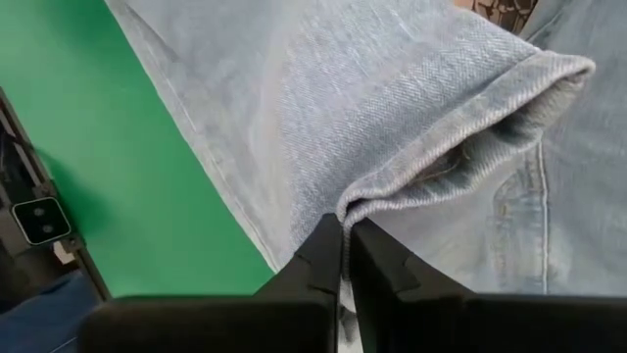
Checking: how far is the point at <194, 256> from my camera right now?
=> 338 millimeters
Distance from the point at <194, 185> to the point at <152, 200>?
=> 49 millimeters
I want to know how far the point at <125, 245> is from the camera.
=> 341 millimeters
